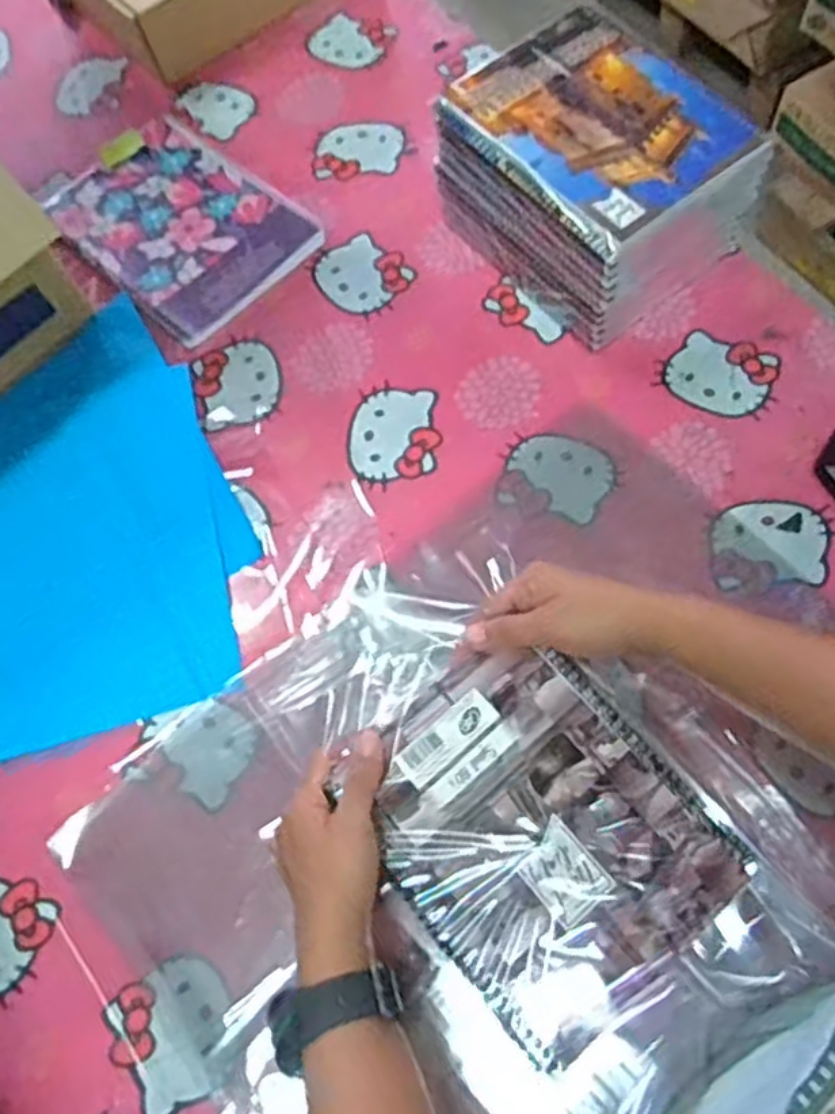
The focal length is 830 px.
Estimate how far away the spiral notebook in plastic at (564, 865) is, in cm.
46.7
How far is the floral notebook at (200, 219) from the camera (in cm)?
72.5
